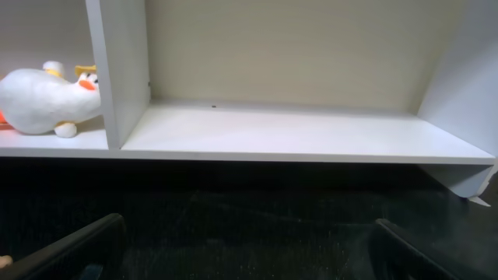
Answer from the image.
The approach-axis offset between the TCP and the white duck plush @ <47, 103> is 7.7 inches.
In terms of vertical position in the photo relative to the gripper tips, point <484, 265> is further down.
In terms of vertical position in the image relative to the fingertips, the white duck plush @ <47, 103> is further up.
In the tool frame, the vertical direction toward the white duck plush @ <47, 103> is down.
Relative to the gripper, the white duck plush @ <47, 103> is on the left.
